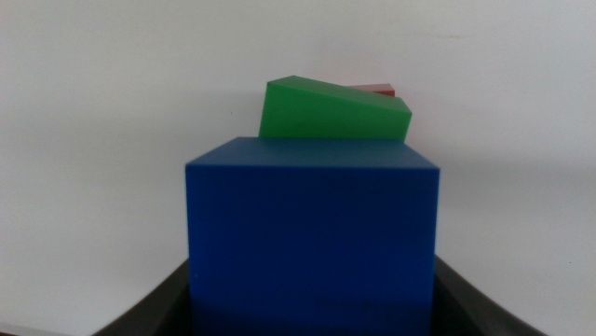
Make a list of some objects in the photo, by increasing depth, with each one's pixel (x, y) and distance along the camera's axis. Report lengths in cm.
1. green block: [294, 106], 14.3 cm
2. red block: [385, 89], 21.9 cm

